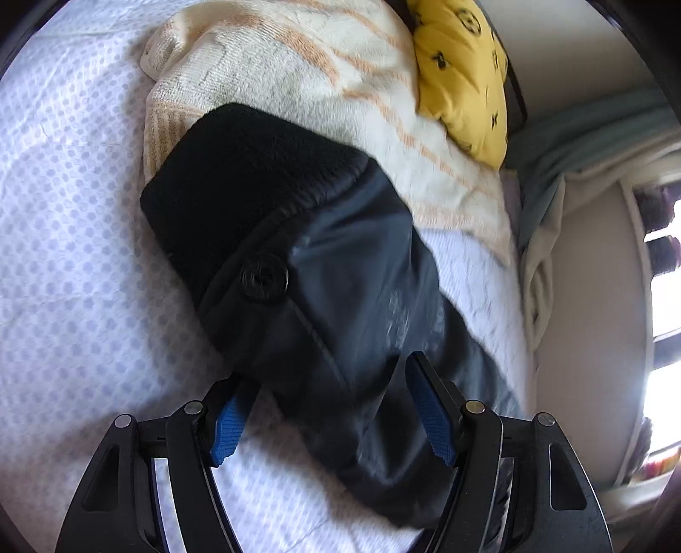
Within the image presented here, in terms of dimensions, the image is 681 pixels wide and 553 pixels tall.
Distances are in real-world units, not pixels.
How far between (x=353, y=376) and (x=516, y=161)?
97.4 cm

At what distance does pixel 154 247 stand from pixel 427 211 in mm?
237

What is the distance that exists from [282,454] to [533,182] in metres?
0.878

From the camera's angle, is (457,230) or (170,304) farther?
(457,230)

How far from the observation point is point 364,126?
0.151 m

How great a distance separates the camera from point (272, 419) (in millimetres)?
108

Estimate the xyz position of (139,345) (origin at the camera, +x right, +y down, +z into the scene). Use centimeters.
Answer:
(-7.2, 2.1, 7.7)

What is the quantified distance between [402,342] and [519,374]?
1.956 feet

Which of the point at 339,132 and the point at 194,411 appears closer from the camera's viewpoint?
the point at 194,411

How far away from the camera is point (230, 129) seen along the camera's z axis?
0.080 meters

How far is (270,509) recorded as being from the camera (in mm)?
92

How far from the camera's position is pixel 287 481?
0.103m

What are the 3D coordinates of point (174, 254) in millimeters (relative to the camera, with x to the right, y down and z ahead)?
(-60, -13, 85)

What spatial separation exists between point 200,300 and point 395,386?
0.104 meters

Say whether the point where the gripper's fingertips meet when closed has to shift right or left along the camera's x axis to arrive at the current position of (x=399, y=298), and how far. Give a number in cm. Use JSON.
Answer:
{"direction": "right", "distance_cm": 3.1}

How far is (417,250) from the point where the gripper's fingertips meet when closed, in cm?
7.4

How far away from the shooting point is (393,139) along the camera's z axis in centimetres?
18.7

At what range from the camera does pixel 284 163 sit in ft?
0.271

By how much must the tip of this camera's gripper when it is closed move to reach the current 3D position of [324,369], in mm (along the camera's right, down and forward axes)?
(-3, -8, -45)

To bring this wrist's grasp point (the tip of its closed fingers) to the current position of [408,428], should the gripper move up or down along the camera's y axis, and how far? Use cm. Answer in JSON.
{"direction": "down", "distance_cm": 4.0}

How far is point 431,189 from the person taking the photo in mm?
251

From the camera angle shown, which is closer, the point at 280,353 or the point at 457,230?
the point at 280,353

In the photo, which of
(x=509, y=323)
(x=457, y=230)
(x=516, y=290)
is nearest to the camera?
(x=457, y=230)

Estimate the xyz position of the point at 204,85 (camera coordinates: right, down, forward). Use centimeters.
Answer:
(-6.3, -10.1, 8.8)

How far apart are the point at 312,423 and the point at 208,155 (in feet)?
0.366

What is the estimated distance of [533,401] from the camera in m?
0.699

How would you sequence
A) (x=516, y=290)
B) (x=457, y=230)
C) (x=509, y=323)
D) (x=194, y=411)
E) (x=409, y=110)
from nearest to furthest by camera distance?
(x=194, y=411) < (x=409, y=110) < (x=457, y=230) < (x=509, y=323) < (x=516, y=290)
